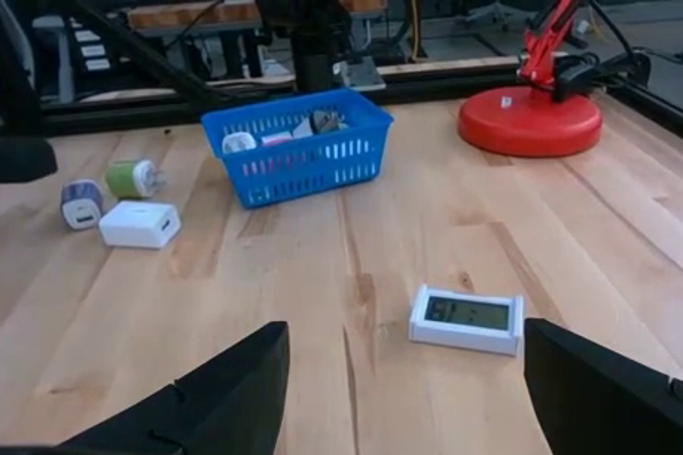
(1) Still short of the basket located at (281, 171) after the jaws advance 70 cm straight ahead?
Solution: Nope
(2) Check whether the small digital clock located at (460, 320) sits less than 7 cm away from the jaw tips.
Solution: Nope
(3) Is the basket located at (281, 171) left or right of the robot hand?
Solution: left
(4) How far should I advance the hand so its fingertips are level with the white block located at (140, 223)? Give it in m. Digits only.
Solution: 0.260
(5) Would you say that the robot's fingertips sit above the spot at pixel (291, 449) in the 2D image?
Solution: Yep
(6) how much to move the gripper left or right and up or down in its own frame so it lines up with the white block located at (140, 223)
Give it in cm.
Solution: left: 18.6, down: 4.6
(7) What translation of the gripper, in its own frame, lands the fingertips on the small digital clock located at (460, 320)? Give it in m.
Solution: right: 0.041, down: 0.072, forward: 0.151
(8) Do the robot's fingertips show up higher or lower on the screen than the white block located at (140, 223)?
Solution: Lower
